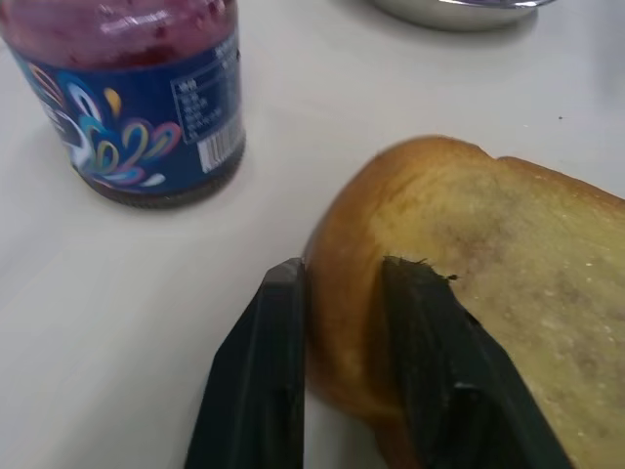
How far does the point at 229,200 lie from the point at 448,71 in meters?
0.13

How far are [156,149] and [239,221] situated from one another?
0.117ft

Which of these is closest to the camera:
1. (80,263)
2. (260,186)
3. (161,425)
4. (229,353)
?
(229,353)

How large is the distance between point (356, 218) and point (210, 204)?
0.173ft

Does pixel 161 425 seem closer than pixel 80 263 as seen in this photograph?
Yes

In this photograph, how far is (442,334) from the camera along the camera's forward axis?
2.66 inches

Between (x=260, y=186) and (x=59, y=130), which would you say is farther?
(x=260, y=186)

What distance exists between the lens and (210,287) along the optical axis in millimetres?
114

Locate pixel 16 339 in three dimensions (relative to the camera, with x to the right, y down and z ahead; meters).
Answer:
(-0.077, 0.027, 0.100)

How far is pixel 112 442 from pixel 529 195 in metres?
0.14

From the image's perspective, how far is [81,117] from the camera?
93 mm

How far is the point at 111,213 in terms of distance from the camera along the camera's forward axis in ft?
0.41

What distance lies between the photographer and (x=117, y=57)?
0.270 feet

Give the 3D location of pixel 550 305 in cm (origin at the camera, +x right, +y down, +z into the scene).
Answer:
(6.2, 1.7, 9.9)

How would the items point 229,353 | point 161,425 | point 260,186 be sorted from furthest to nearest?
point 260,186 > point 161,425 > point 229,353

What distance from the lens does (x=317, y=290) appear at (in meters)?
0.09

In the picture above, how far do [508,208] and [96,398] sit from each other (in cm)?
12.6

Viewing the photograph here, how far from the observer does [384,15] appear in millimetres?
217

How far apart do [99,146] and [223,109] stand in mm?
34

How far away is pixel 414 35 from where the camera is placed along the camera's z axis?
20.8 centimetres

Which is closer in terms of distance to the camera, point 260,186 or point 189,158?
point 189,158

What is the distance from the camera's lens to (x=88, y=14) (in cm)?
7.6

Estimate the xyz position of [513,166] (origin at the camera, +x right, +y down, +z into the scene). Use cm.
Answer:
(6.8, -2.4, 12.9)
